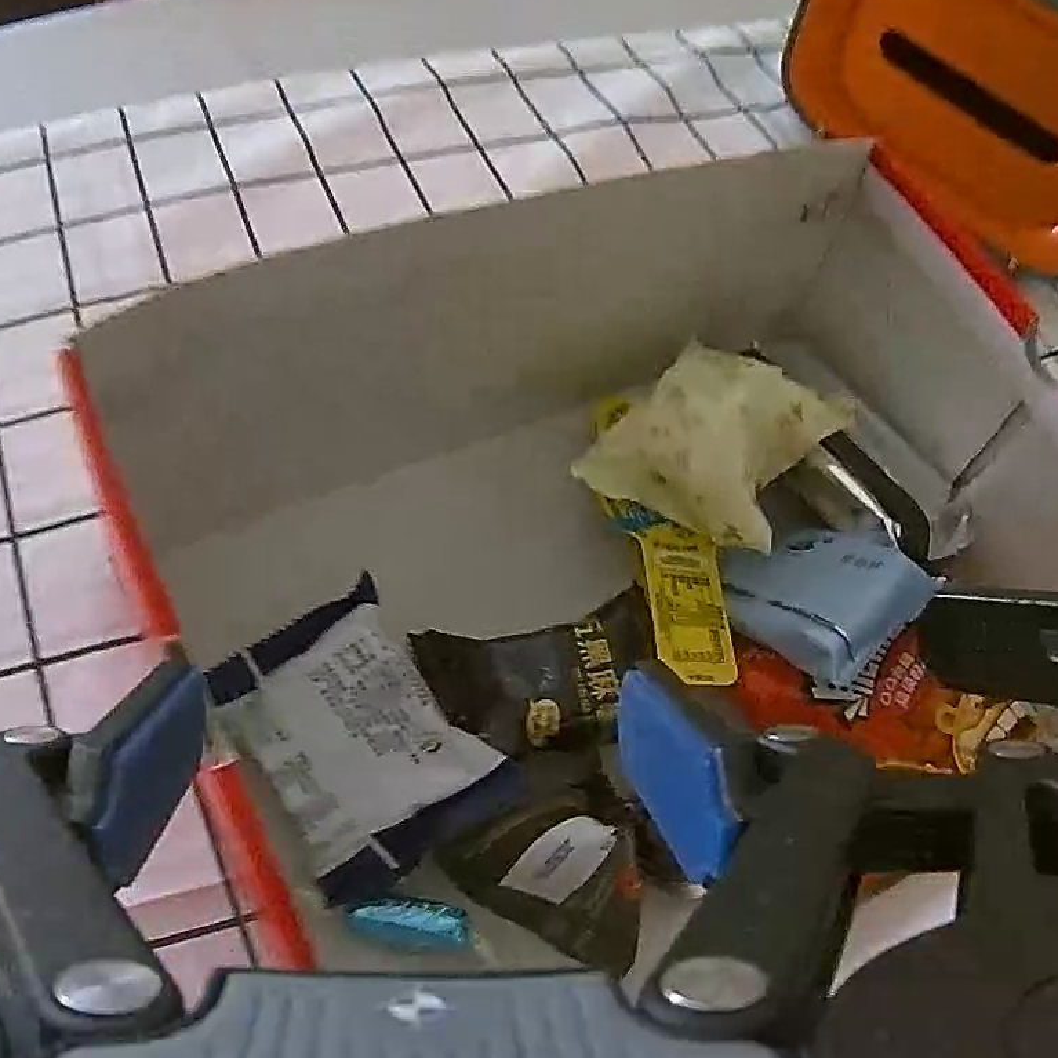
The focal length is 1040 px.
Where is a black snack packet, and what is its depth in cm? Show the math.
Position in the image: (527, 690)
Opposite edges: (438, 704), (638, 661)
Apparent size = √((638 - 438)² + (704 - 661)²) = 205 px
Physical size ≈ 5.7 cm
Depth = focal length × physical size / apparent size = 1040 × 5.7 / 205 = 28.9 cm
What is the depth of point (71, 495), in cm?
32.8
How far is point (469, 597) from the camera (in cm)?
31.8
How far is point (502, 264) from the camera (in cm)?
29.1
